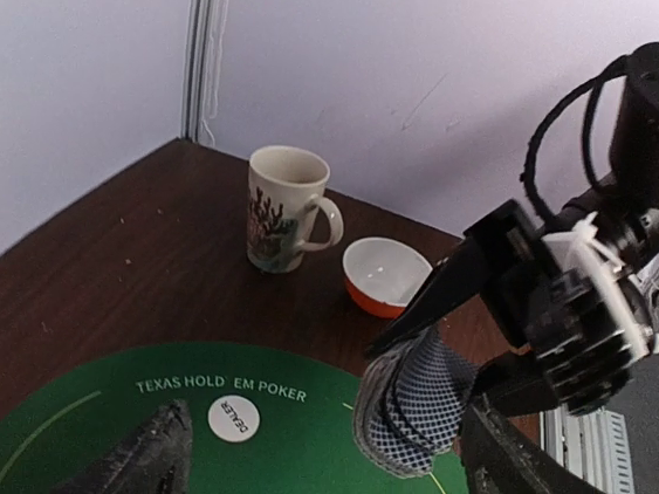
Distance from the end of the fingers to the mug near x=273, y=196, please. Use mm. 339
Advance the TCP 110 millimetres along its approach direction: would it remain short of the white dealer disc near x=232, y=414? Yes or no? yes
Exercise: find the lateral displacement from the fingertips to the white dealer disc near x=232, y=414. Use mm. Count right as positive. -86
